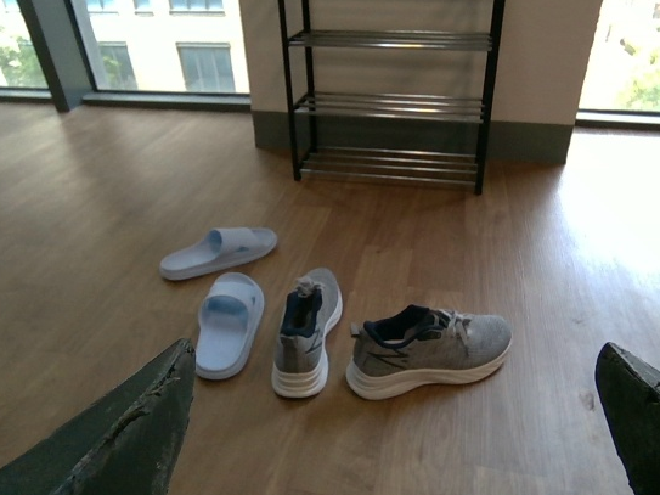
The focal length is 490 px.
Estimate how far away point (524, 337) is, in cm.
81.6
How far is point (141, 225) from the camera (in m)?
1.14
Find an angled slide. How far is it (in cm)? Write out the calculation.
Pixel: (225, 247)
Opposite edges: (160, 264), (275, 233)
Apparent size = √((275 − 160)² + (264 − 233)²) = 119 px
Physical size ≈ 23.6 cm
Depth = focal length × physical size / apparent size = 490 × 23.6 / 119 = 97.2 cm
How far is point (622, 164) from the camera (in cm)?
141.6
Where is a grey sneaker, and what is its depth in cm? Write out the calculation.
Pixel: (419, 347)
Opposite edges: (352, 360), (509, 330)
Apparent size = √((509 − 352)² + (360 − 330)²) = 160 px
Physical size ≈ 25.4 cm
Depth = focal length × physical size / apparent size = 490 × 25.4 / 160 = 77.8 cm
